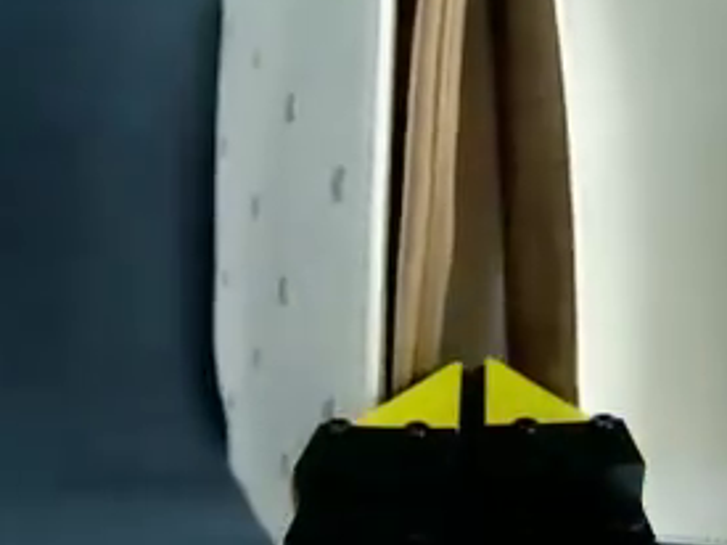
Is it the case that the spot at x=212, y=255 lies farther from the camera than the spot at x=675, y=25? (Y/N)
Y
Is it the case that the spot at x=625, y=72 lies farther from the camera than the spot at x=125, y=157? (Y/N)
N
Is it the case that the spot at x=144, y=316 lies farther from the camera than the spot at x=387, y=218? (Y/N)
Y
What's the range from the camera to the spot at x=194, y=427? Measure in inches.
8.3 inches
how far is the spot at x=194, y=427 from the spot at x=144, y=316 in real life
Measure in inches.
1.9 inches
